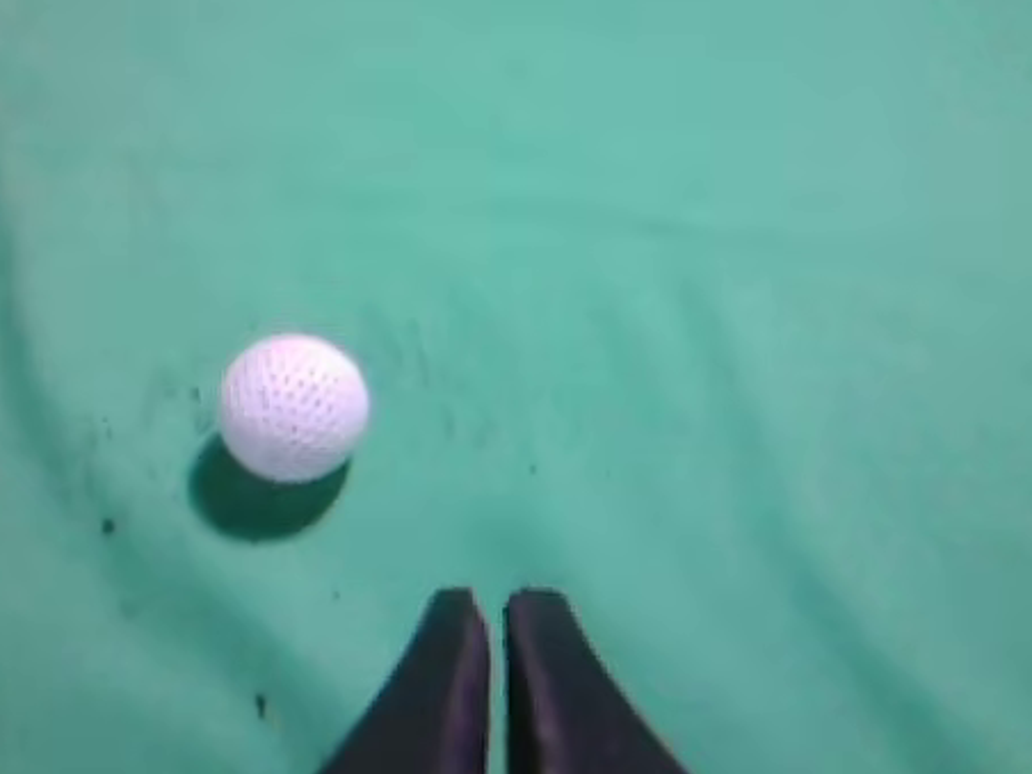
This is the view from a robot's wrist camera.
Is the ball at (x=295, y=396)'s width under 1.6cm?
(A) No
(B) Yes
(A) No

Depth estimate for the ball at (x=295, y=396), please.
(A) 28.2cm
(B) 19.3cm
(C) 9.0cm
(D) 13.1cm
(A) 28.2cm

